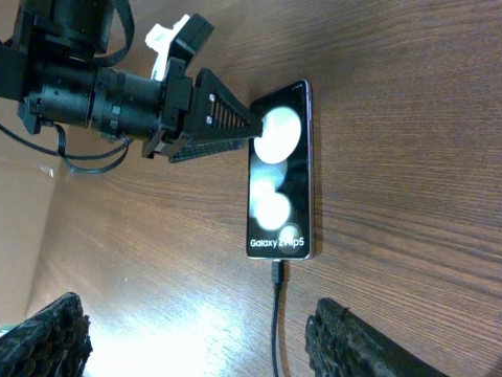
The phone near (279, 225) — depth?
12 inches
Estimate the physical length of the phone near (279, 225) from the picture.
6 inches
